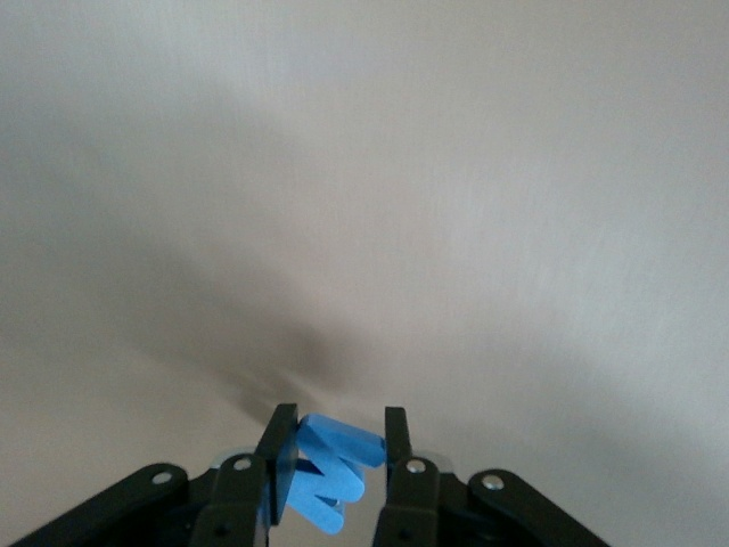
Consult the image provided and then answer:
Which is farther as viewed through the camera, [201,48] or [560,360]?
[560,360]

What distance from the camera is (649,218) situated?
0.194 metres

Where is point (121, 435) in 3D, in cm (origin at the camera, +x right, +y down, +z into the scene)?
(-11.5, 7.3, 20.3)

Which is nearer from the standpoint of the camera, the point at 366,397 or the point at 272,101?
the point at 272,101

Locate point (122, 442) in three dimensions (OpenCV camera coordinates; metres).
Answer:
(-0.114, 0.077, 0.204)

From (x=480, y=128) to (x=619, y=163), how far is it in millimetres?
63

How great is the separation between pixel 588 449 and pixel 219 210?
0.674ft

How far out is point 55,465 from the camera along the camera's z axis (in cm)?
20.5

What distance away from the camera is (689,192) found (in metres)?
0.193

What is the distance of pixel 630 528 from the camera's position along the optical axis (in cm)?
22.2

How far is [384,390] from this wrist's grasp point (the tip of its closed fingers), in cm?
4.5

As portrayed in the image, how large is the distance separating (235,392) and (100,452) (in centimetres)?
7.1

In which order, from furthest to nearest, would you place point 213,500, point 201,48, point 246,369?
1. point 246,369
2. point 201,48
3. point 213,500

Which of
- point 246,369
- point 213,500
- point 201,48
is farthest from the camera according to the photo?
point 246,369

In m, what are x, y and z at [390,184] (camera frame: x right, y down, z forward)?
(0.009, -0.040, 0.187)

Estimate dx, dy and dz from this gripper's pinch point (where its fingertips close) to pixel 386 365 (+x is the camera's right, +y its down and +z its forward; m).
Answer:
(0.019, -0.023, 0.037)

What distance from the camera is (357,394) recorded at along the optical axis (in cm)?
20.4

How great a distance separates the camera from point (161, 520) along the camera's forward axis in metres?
0.103

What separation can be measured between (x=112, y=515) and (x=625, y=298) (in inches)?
8.15

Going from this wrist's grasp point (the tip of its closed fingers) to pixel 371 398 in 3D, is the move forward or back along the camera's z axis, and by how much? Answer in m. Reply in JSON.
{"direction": "forward", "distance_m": 0.040}

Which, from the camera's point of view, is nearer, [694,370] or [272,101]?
[272,101]

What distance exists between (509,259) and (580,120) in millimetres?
65

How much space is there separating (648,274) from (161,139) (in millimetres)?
220

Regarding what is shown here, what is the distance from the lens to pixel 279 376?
0.201 meters

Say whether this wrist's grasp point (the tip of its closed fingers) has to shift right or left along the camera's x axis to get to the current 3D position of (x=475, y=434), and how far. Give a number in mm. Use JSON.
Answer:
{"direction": "right", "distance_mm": 61}

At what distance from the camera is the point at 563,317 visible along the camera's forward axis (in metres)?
0.201

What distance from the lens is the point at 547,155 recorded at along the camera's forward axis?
0.188m
